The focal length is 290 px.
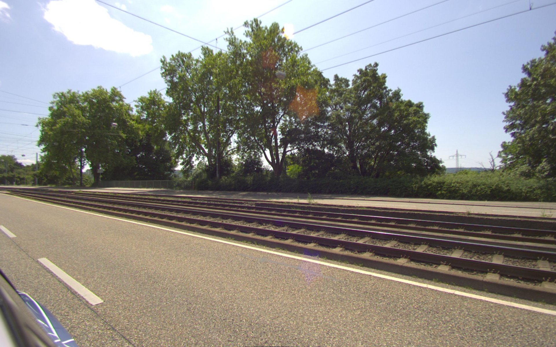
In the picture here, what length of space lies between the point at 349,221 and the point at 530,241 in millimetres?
5236

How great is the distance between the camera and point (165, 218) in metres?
13.0

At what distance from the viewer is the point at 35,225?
10.4 m

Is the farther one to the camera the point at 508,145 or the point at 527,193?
the point at 508,145

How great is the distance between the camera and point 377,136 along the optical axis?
25929 mm

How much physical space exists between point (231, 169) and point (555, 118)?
3038 cm

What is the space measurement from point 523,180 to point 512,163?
773 cm

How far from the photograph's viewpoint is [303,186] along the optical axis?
26602 millimetres

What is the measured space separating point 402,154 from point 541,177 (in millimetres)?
10491

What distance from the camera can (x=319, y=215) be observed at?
41.6 ft

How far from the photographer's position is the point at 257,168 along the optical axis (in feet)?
114

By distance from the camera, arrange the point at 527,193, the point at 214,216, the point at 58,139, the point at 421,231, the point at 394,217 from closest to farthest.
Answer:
the point at 421,231 → the point at 394,217 → the point at 214,216 → the point at 527,193 → the point at 58,139

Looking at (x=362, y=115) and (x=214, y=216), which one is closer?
(x=214, y=216)

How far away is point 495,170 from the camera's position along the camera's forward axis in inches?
792

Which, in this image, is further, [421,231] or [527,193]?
[527,193]

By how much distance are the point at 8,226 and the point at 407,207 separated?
55.6ft

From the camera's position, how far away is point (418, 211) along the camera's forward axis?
1246 cm

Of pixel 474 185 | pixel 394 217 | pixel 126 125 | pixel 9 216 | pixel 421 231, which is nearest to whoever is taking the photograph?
pixel 421 231

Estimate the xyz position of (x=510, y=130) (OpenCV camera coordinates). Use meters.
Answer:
(18.30, -3.17, 22.32)

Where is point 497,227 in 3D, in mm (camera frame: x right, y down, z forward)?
(6699, 1597, 8635)

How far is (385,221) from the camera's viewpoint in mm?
10883

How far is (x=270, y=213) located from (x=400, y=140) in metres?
13.9

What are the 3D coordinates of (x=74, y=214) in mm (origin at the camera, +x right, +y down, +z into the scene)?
(-9347, 1946, 13586)
